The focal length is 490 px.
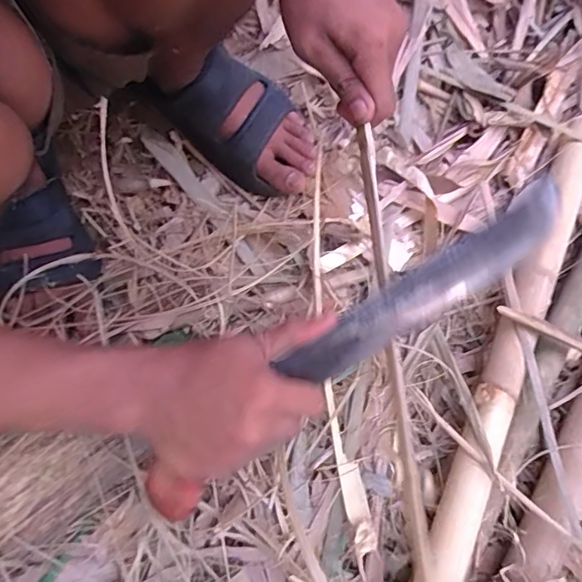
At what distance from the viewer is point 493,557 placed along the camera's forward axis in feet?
1.767

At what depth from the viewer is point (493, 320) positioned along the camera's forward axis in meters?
0.606

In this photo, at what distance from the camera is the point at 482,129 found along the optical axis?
1.928 ft

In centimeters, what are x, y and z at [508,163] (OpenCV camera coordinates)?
(27.3, -15.9, 61.4)

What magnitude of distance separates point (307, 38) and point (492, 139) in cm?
38.6

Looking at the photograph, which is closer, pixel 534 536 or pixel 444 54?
pixel 534 536

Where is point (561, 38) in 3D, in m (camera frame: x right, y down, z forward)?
(0.359, -0.336, 0.650)

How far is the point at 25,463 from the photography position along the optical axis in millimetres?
425

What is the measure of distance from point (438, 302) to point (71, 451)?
0.343 m

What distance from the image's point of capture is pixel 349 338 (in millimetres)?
321

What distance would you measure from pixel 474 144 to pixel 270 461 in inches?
17.77

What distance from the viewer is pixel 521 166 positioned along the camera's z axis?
0.619 metres

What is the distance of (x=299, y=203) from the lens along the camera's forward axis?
1.969 ft

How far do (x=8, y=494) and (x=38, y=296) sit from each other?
8.04 inches

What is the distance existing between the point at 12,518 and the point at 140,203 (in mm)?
333

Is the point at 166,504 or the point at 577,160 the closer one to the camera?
the point at 166,504

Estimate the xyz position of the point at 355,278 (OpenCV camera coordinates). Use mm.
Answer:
(76, -15, 579)

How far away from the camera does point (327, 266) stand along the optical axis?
22.51 inches

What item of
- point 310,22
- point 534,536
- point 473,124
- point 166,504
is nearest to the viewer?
point 310,22

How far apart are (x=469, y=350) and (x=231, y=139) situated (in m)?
0.373

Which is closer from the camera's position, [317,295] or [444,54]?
[317,295]

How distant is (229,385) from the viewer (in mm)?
301

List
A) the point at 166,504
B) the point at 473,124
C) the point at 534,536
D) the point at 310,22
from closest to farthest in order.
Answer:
the point at 310,22 → the point at 166,504 → the point at 534,536 → the point at 473,124
